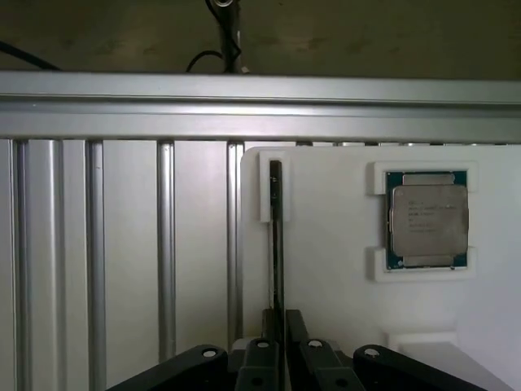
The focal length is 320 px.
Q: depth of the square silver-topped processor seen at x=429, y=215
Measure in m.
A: 0.165 m
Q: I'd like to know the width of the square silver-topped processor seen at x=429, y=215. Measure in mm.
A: 41 mm
